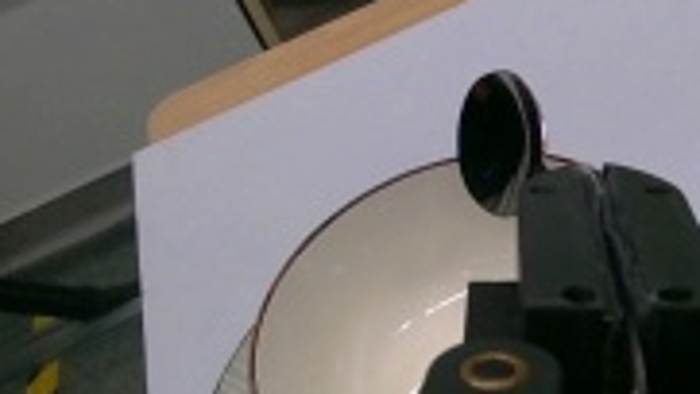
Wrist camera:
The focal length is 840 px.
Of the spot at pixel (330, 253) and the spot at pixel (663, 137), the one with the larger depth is the spot at pixel (663, 137).
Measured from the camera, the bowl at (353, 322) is ten inches away.
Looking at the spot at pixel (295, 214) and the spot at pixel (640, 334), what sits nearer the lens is the spot at pixel (640, 334).
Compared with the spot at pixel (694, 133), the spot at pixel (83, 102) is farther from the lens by forty-seven inches.
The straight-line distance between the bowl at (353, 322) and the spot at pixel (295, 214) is six inches.
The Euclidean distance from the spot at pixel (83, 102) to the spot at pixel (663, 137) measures fifty-two inches.
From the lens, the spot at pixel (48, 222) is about sixty-three inches away.
